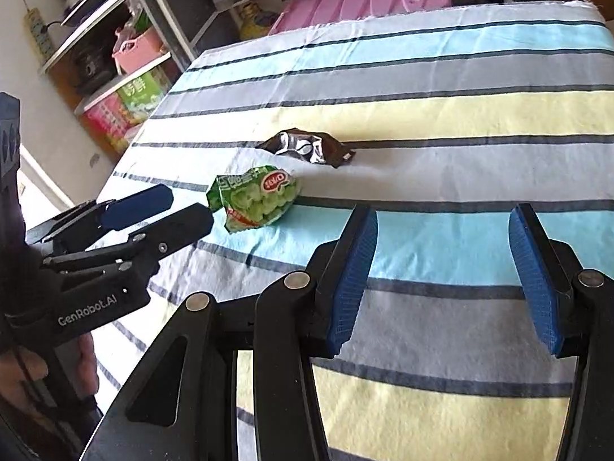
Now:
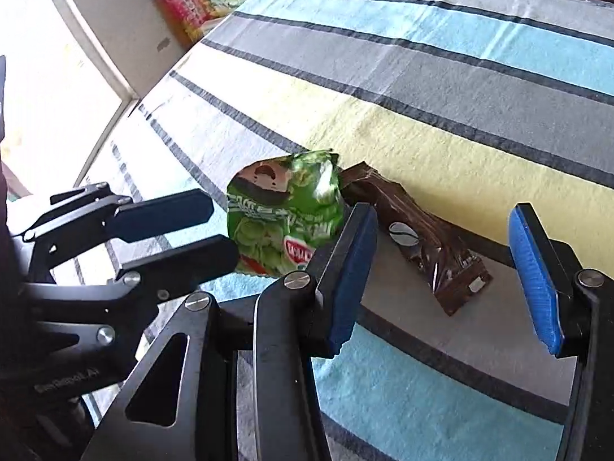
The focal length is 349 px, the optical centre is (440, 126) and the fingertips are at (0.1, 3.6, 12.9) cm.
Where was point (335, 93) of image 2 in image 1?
[256, 110]
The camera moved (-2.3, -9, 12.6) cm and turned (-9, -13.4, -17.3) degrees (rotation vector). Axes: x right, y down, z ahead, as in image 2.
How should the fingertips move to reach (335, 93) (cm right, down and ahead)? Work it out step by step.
Same point in image 1: (256, 110)
Lens distortion: too large to triangulate
Estimated depth ≈ 21.7 cm
Right of the camera ≈ -6.7 cm
Down from the camera ≈ -2.1 cm
From the fingertips = (right, down, depth) - fingertips = (-6.7, -2.1, 21.7) - (0.1, 3.6, 12.9) = (-6.8, -5.7, 8.8) cm
Would closing now pinch that exact spot? no
